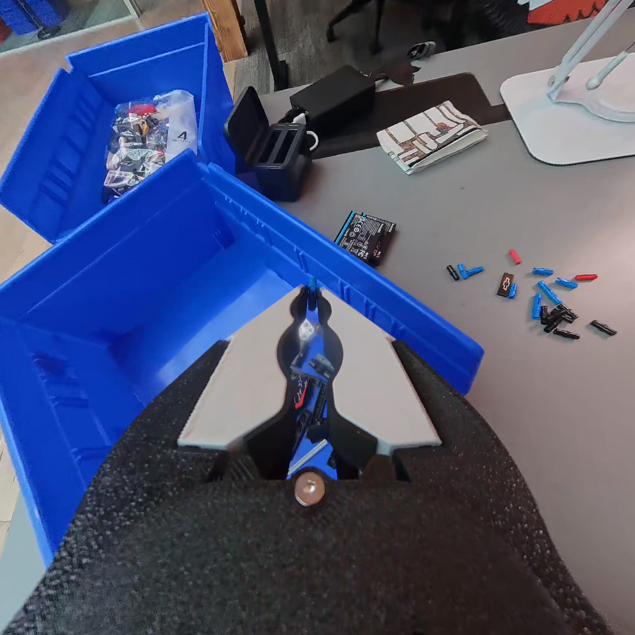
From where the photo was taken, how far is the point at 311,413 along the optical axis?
224mm

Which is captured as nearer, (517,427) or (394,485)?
(394,485)

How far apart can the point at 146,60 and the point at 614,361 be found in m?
0.641

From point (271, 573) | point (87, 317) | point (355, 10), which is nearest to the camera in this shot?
point (271, 573)

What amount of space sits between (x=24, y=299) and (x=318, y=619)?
0.991 feet

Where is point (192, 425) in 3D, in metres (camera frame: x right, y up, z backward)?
(-0.031, -0.027, -0.067)

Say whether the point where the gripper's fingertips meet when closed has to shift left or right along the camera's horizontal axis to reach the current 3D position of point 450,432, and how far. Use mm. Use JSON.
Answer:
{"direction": "right", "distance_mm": 33}

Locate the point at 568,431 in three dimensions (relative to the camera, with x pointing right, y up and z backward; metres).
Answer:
(0.184, -0.084, -0.195)

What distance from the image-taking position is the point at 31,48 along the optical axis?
273.5cm

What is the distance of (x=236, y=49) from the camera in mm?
1855

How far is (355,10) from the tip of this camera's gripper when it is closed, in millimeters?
2497

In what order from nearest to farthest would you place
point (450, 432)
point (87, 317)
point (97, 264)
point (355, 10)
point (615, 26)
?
point (450, 432) < point (97, 264) < point (87, 317) < point (615, 26) < point (355, 10)

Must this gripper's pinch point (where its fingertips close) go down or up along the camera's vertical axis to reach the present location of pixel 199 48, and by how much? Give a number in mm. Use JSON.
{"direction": "up", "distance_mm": 361}

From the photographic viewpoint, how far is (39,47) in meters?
2.700

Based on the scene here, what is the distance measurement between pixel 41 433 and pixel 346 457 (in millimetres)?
201

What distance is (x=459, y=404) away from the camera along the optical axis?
7.4 centimetres

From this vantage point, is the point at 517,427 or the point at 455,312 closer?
the point at 517,427

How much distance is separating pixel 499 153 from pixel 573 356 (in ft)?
0.790

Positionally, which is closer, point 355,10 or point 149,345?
point 149,345

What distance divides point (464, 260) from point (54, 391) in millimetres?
362

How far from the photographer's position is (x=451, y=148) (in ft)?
1.021

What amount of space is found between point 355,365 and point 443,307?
0.639ft

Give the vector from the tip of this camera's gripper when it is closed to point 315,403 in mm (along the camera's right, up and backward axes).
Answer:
(-2, -89, -77)

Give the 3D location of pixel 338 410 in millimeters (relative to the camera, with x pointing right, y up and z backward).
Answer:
(6, -25, -72)

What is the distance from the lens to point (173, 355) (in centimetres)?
27.2

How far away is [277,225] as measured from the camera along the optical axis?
206 mm

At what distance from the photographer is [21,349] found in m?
0.202
